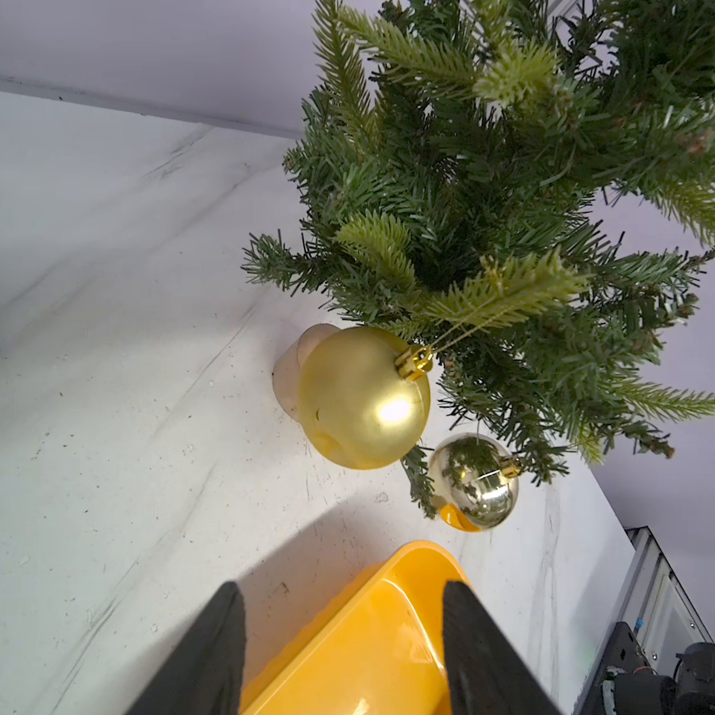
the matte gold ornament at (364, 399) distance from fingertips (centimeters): 7.5
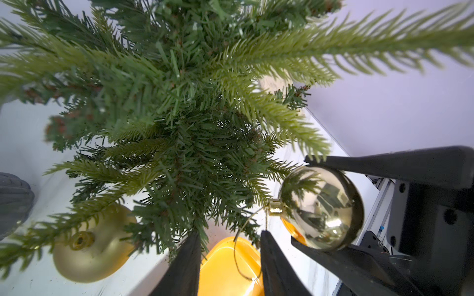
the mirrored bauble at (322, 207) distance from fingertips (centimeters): 6.1
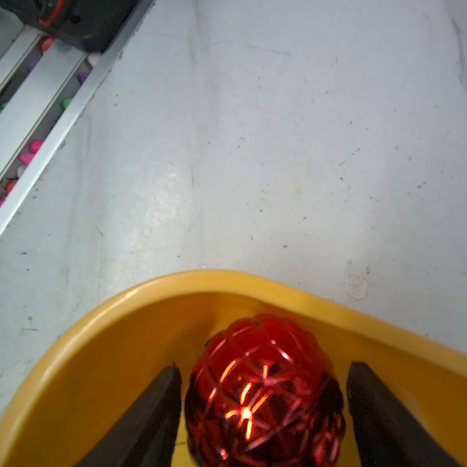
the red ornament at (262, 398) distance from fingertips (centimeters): 2.3
